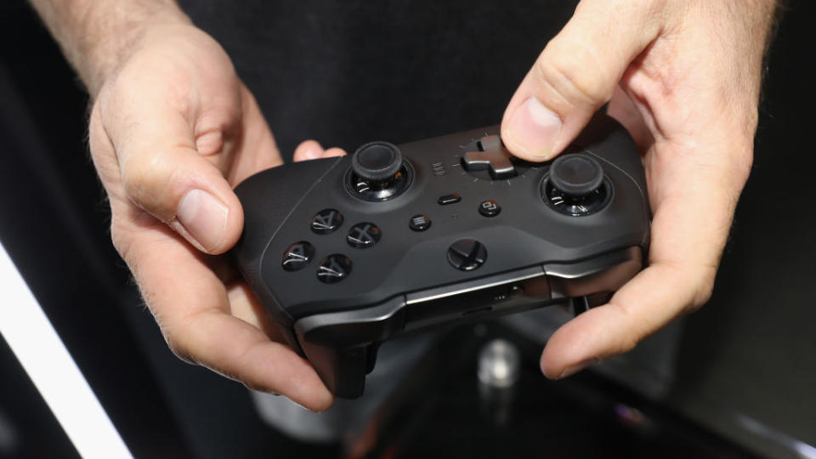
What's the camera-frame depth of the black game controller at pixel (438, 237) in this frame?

16 inches

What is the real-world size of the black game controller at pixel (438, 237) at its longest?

6 inches

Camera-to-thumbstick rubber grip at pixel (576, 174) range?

16 inches

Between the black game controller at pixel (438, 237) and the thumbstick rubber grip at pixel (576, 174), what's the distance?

2 inches

